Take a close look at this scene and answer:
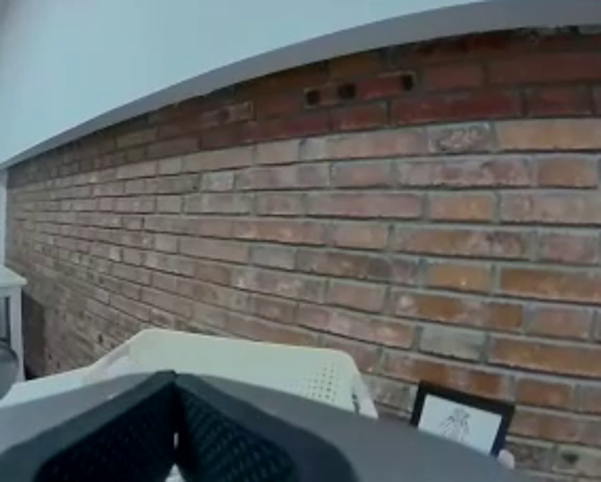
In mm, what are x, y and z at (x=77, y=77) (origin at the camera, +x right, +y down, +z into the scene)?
(-766, -610, 878)

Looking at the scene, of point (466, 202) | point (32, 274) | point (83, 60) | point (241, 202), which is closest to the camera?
point (466, 202)

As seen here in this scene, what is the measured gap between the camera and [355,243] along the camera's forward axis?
25.81 inches

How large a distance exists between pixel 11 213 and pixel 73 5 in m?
1.503

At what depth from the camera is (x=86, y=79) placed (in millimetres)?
850

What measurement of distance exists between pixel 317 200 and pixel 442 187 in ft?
0.787

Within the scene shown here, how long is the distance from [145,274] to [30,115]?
1075mm

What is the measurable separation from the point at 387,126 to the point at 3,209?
2.493m

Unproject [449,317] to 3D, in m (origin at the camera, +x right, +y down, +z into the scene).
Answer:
(0.267, 0.133, 0.585)

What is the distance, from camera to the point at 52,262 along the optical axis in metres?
1.251

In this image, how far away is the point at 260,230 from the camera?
74.6cm

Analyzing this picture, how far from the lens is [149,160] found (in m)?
0.908

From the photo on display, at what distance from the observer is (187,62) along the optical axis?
0.646 m

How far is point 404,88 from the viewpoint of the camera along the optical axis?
1.979 feet

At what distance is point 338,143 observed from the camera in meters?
0.663

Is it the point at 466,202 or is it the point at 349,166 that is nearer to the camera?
the point at 466,202

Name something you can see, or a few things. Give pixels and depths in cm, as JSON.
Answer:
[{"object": "basket", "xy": [249, 366], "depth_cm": 53.4}]

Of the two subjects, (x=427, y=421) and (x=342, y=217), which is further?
(x=342, y=217)
